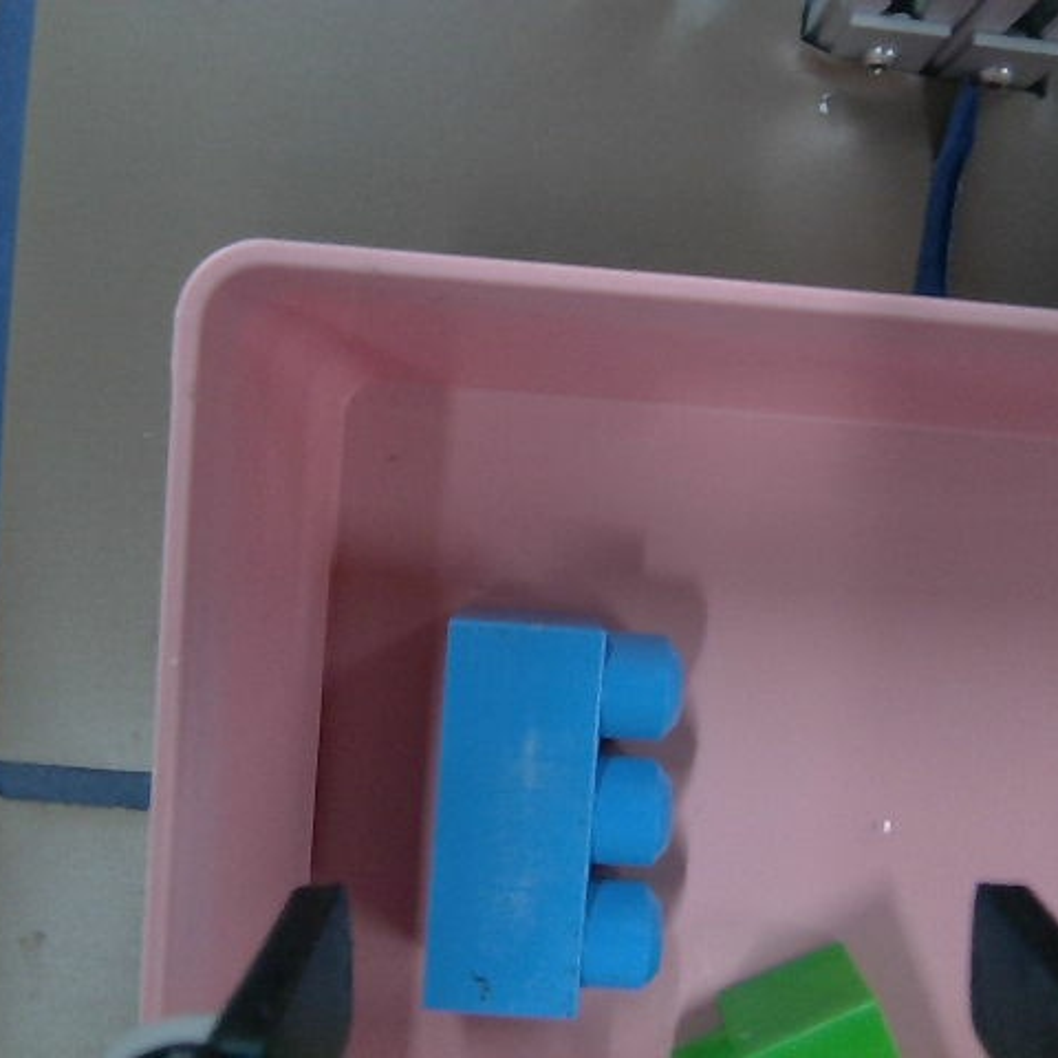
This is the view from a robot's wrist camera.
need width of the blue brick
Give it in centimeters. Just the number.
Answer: 6
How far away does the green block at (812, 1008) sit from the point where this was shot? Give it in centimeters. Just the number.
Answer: 29
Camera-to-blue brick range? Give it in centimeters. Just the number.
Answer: 26
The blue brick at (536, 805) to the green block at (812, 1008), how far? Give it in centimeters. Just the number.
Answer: 11
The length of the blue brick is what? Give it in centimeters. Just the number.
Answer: 10
